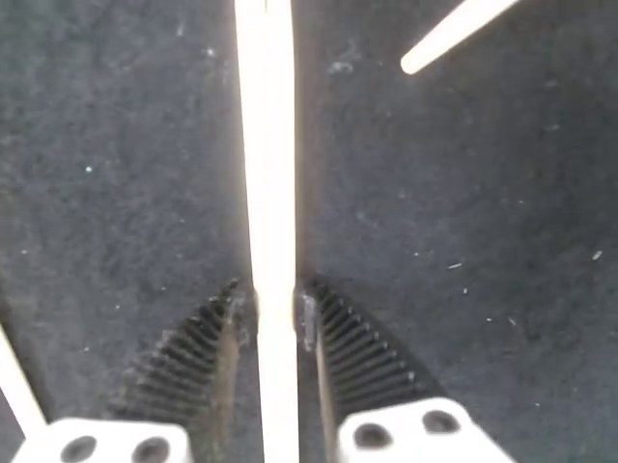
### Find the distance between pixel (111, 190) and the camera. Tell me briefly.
The camera is separated from pixel (111, 190) by 114 millimeters.

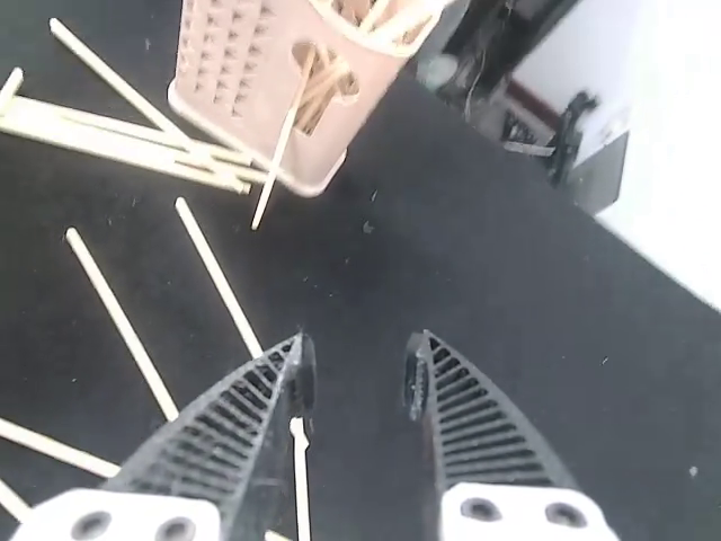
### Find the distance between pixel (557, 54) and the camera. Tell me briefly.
The camera is separated from pixel (557, 54) by 1280 millimeters.

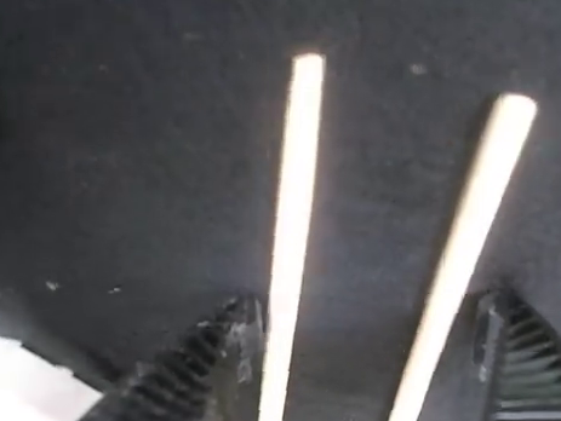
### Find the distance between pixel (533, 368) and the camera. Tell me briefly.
The camera is separated from pixel (533, 368) by 91 millimeters.

